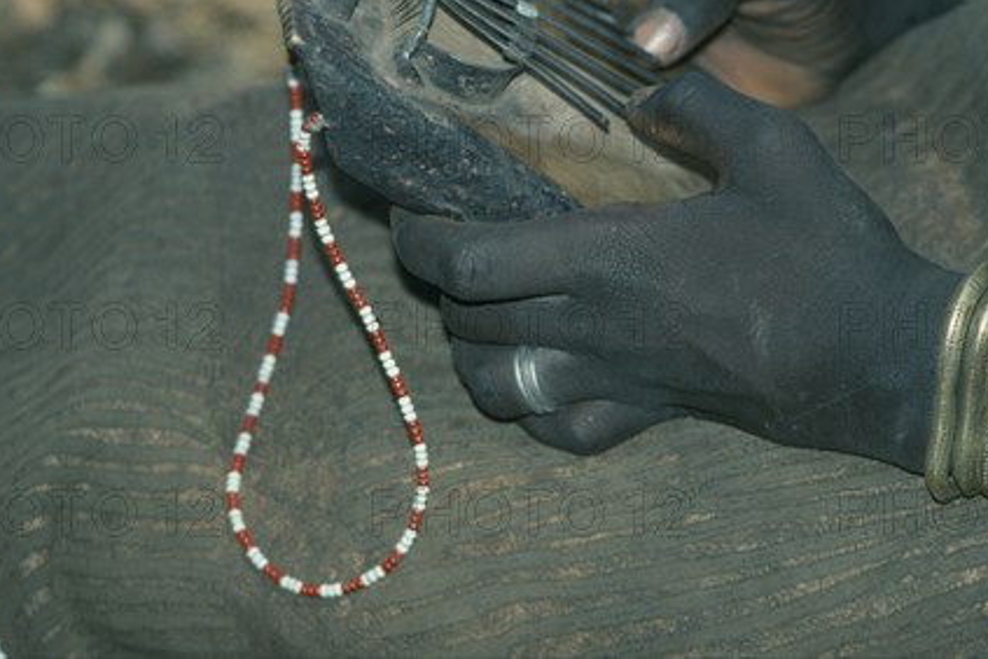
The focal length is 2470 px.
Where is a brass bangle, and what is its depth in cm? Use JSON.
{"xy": [951, 377], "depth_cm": 66.3}
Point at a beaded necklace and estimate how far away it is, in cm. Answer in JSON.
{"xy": [272, 361], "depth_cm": 76.1}
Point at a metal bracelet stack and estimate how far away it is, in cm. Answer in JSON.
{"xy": [977, 379], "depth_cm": 66.0}
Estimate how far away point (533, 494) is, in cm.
72.6
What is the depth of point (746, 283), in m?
0.68
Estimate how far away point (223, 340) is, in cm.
77.5
